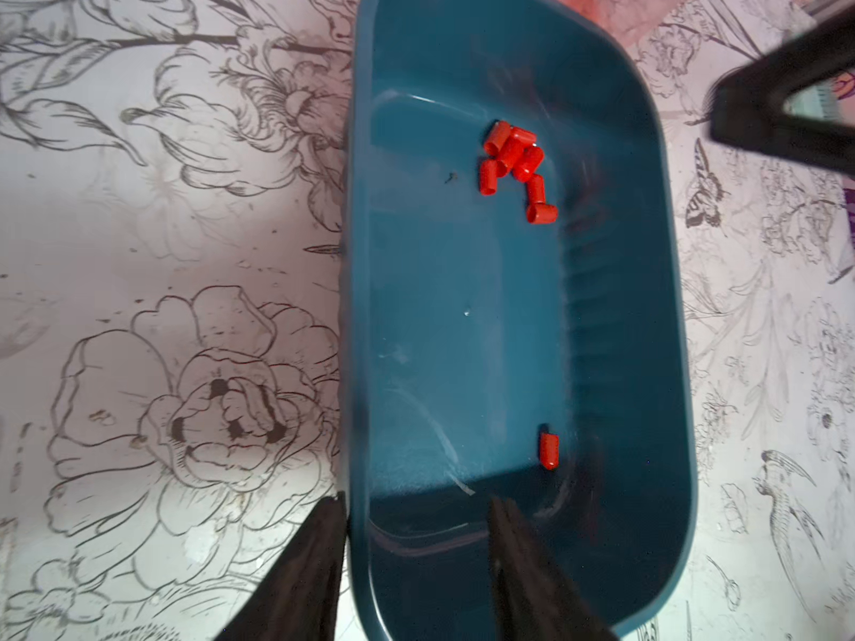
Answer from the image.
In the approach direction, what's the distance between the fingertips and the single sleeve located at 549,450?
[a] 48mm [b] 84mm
[b]
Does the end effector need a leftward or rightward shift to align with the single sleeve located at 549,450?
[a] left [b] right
[b]
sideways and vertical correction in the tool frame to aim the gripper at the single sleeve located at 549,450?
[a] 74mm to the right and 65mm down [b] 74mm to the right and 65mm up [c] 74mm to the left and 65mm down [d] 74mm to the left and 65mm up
[a]
